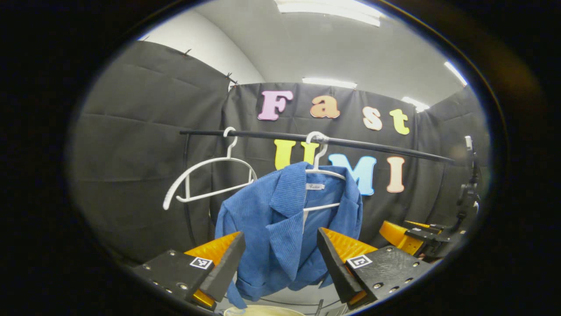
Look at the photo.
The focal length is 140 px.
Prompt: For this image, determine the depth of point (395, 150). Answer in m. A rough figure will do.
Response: 0.27 m

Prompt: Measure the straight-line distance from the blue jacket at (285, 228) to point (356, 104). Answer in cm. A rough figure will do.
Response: 124 cm

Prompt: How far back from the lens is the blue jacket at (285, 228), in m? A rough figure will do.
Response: 0.24 m

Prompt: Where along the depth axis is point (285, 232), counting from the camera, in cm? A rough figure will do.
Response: 24 cm

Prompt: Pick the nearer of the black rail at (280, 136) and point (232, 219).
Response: point (232, 219)

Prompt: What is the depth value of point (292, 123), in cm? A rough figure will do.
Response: 110 cm

